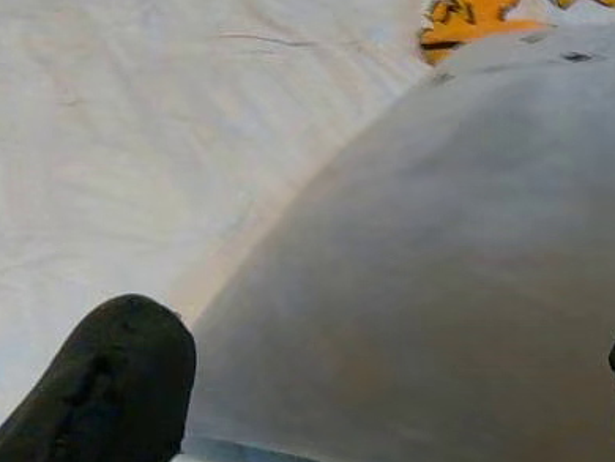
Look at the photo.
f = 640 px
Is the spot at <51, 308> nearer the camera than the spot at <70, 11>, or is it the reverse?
spot at <51, 308>

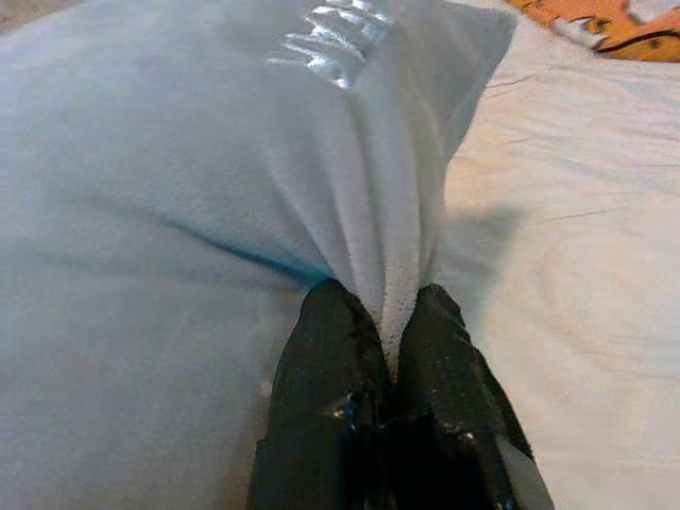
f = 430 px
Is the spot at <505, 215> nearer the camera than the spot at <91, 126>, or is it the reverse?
spot at <91, 126>

